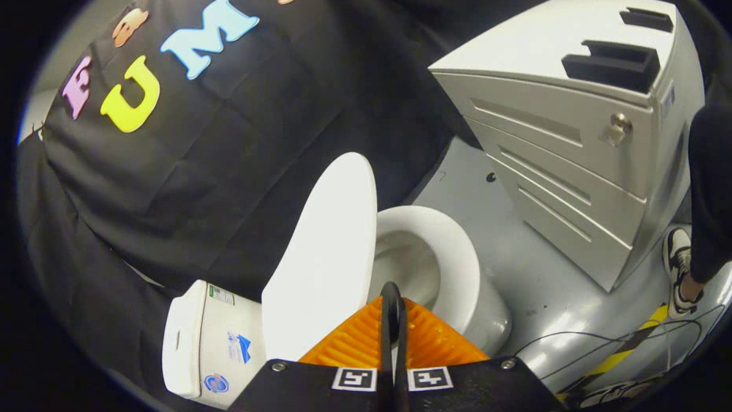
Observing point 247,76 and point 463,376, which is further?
point 247,76

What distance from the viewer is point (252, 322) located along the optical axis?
431 mm

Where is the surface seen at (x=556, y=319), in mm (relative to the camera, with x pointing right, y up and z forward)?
(436, -325, 435)

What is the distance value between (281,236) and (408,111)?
31.51 inches

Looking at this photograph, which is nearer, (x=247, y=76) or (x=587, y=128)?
(x=587, y=128)

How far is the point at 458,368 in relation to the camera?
6.7cm

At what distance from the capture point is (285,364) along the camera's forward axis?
0.073m

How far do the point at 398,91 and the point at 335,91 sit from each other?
0.266m

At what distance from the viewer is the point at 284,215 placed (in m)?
1.003

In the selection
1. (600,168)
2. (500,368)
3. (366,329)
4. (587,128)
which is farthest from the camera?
(600,168)

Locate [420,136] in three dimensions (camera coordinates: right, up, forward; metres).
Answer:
(0.235, 0.352, 1.086)

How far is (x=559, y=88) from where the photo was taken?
0.494 ft

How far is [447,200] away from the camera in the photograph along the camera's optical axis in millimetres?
962

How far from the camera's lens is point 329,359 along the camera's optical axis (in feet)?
0.287

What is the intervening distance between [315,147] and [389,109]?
34.8cm

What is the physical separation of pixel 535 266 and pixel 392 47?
3.451 ft

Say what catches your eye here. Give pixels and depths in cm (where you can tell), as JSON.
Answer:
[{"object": "toilet lid", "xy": [325, 257]}, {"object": "open bowl", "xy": [429, 269]}, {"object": "grey floor", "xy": [556, 283], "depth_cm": 49.4}, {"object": "tank", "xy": [208, 352]}, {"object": "pale cabinet", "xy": [579, 133], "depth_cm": 17.2}, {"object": "yellow-and-black strip", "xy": [628, 347]}]

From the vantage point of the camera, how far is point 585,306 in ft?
1.299
